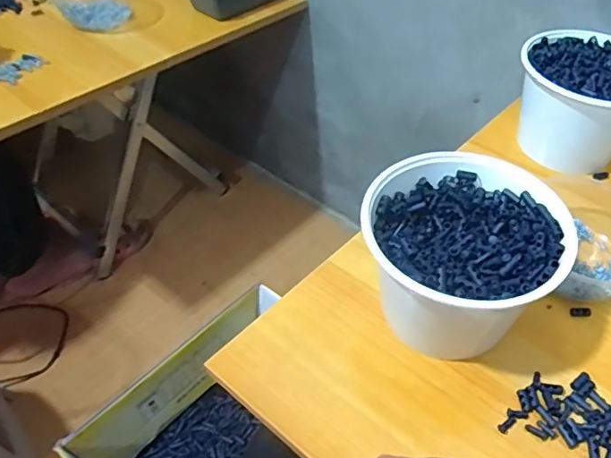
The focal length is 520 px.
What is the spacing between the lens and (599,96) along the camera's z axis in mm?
540

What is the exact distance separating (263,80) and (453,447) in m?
0.938

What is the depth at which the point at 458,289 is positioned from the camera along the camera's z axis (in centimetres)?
39.4

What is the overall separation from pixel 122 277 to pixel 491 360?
97.7cm

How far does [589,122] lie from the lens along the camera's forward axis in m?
0.563

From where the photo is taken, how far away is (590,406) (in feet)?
1.325

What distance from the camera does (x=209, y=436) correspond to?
0.871 m

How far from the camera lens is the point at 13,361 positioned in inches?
42.55

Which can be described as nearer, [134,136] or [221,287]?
[134,136]

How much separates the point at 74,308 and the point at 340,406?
91.8 centimetres

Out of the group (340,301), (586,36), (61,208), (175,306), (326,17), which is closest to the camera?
(340,301)

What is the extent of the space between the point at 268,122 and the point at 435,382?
0.948m

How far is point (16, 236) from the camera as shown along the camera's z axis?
1.106 m

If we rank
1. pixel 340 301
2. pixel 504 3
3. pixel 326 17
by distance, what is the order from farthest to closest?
pixel 326 17 > pixel 504 3 > pixel 340 301

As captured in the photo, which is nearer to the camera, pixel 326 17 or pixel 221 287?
pixel 326 17

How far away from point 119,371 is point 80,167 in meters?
0.512

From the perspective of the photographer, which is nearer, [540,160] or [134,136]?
[540,160]

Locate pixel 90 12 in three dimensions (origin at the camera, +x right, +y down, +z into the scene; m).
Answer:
(-0.327, -0.337, 0.875)

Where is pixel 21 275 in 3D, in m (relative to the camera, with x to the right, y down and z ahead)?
(-0.555, 0.093, 1.122)

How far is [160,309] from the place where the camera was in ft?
3.719

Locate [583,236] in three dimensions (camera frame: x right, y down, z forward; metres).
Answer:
(0.299, 0.008, 0.528)

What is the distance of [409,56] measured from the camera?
0.867 m

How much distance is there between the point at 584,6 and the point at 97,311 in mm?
1095
